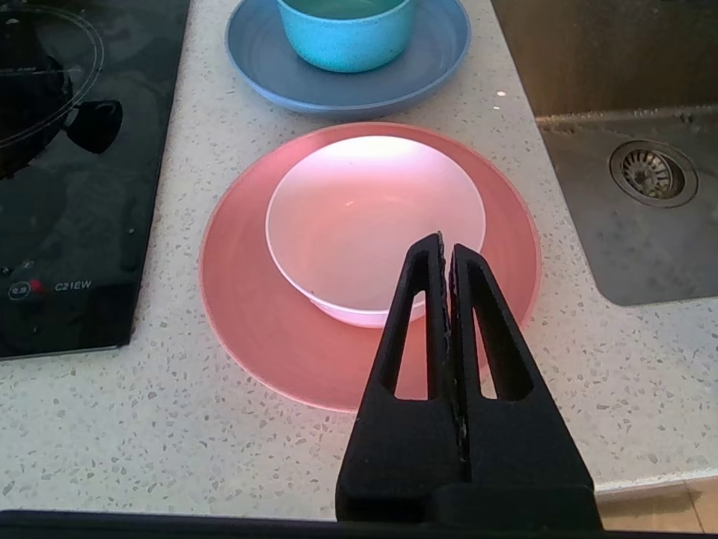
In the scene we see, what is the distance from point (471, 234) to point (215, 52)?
0.869 ft

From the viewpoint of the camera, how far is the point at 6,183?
1.056 feet

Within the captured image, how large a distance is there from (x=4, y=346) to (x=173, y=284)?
0.088m

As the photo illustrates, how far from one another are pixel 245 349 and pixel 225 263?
0.055m

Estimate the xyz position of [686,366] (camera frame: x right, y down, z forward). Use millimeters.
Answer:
(185, 55, 259)

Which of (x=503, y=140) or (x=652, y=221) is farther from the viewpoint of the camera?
(x=652, y=221)

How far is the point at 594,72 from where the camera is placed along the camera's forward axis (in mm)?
553

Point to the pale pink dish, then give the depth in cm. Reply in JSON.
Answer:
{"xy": [363, 209], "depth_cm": 28.7}

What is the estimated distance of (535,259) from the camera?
0.264 m

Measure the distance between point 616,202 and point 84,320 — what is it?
1.798 ft

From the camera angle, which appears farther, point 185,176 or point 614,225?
point 614,225

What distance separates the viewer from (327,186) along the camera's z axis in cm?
28.1

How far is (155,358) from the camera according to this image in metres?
0.267

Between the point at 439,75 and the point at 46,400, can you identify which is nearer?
the point at 46,400

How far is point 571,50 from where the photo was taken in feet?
1.735

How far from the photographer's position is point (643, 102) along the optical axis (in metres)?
0.592

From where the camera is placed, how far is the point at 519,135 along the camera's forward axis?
0.348 metres

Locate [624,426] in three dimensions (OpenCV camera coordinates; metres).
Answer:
(0.138, 0.081, 0.240)
